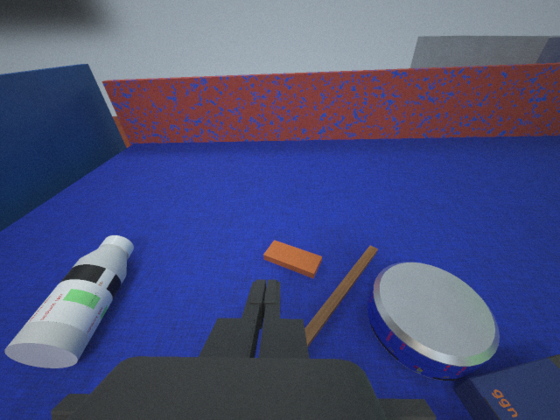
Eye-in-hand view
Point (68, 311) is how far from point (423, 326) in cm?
~26.6 centimetres
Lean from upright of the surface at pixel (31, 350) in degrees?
~0 deg
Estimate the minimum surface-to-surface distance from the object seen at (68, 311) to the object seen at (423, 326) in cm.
~23.0 centimetres
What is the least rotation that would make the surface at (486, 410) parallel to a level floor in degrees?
~89 deg
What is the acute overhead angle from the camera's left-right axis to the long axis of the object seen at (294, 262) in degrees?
~27 deg
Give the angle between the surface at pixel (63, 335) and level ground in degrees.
~53 deg
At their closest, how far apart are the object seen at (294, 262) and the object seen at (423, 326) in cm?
~5.5 centimetres
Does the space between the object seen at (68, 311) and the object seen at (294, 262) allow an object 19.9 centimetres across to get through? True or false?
False
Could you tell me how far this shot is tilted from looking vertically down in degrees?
~53 deg
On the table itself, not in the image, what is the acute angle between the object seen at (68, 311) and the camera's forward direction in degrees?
~2 deg
